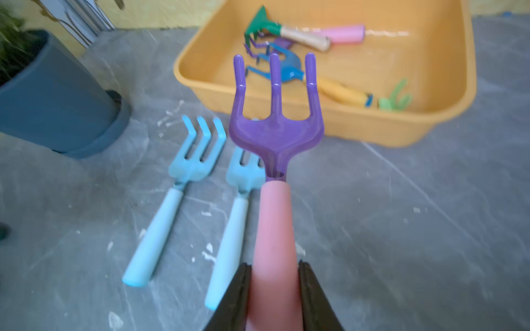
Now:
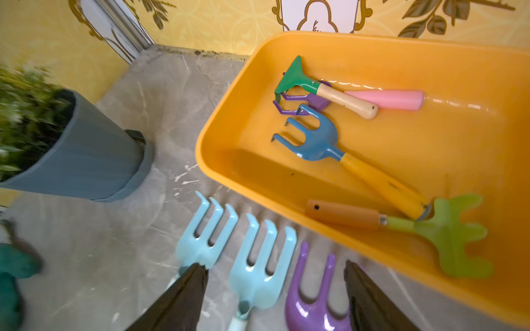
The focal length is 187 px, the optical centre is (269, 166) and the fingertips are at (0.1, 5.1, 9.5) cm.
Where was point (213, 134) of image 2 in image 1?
[191, 61]
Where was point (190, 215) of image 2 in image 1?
[178, 146]
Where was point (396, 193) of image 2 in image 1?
[347, 91]
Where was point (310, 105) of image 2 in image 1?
[276, 46]
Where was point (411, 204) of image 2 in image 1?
[358, 97]
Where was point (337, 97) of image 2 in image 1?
[297, 34]
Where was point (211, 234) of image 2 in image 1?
[202, 155]
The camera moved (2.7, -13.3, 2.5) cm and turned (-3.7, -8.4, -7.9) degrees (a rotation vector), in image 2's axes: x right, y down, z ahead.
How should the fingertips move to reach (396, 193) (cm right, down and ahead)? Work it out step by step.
Same point in image 1: (347, 91)
Lens distortion: small
Without the rotation = (347, 91) rotated by (3.7, 8.4, 7.9) degrees = (396, 85)
Shift in y = 85 - 193 = -108 px
Pixels from centre = 85 - 166 = -81 px
Depth = (focal length * move down - pixels from centre * move ahead) / shift = (187 * (-13.3) - (-81) * 2.5) / (-108) = (-2487.1 - (-202.5)) / (-108) = -2284.6 / (-108) = 21.2 cm
Right of the camera ~ 14.4 cm
Down from the camera ~ 2.8 cm
Offset = (right, down, depth) - fingertips = (14.4, 2.8, 21.2) - (0.1, 5.1, 9.5) = (14.3, -2.3, 11.7) cm
Would the fingertips close on that exact spot? no
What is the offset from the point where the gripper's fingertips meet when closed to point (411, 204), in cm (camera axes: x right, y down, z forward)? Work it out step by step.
Same point in image 1: (358, 97)
Lens distortion: small
Without the rotation = (358, 97) rotated by (3.7, 8.4, 7.9) degrees = (408, 92)
Shift in y = 92 - 204 = -112 px
Pixels from centre = 92 - 166 = -74 px
Depth = (focal length * move down - pixels from centre * move ahead) / shift = (187 * (-13.3) - (-74) * 2.5) / (-112) = (-2487.1 - (-185)) / (-112) = -2302.1 / (-112) = 20.6 cm
Right of the camera ~ 15.7 cm
Down from the camera ~ 3.9 cm
Offset = (right, down, depth) - fingertips = (15.7, 3.9, 20.6) - (0.1, 5.1, 9.5) = (15.6, -1.2, 11.1) cm
Would the fingertips close on that exact spot? no
